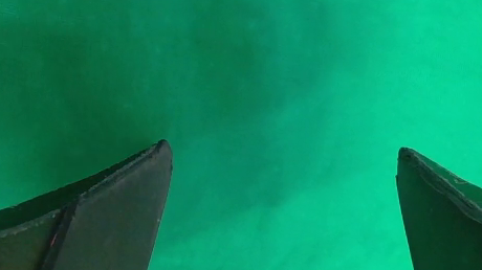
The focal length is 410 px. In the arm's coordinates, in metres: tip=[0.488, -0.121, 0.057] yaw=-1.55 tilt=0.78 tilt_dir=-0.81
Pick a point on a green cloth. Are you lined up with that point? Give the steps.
Green cloth: pixel (294, 17)
Where the gripper would land if it went straight down: (235, 120)
Offset right in the picture: about 0.029 m
Offset up in the picture: about 0.041 m
Picture right, in the arm's axes = (cos(yaw), sin(yaw)) = (cos(-1.55), sin(-1.55)) = (0.021, -1.000)
Picture up, in the arm's axes = (-sin(yaw), cos(yaw)) = (1.000, 0.021)
Move = offset right * picture right + offset up * picture up = 0.029 * (0.021, -1.000) + 0.041 * (1.000, 0.021) = (0.042, -0.028) m
New position = tip + move = (0.488, -0.121) + (0.042, -0.028) = (0.530, -0.149) m
Distance to move = sqrt(0.042^2 + (-0.028)^2) = 0.050 m
Lined up (within 0.02 m)? 0.050 >= 0.02, so no
